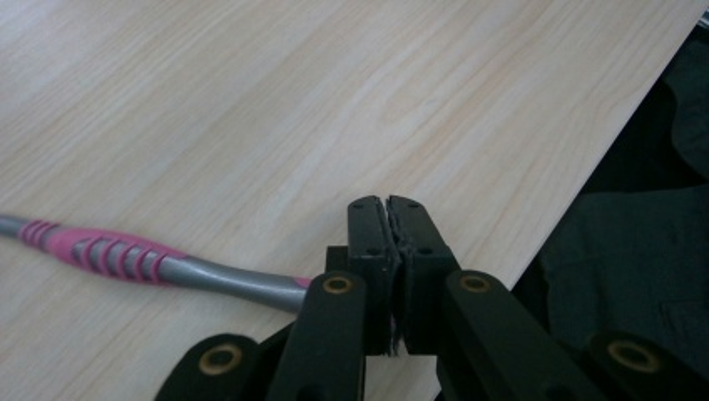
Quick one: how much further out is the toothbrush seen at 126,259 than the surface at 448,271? 3.1cm
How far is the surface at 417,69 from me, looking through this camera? 13.4cm
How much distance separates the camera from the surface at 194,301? 10.8cm
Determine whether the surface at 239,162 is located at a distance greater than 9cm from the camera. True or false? True
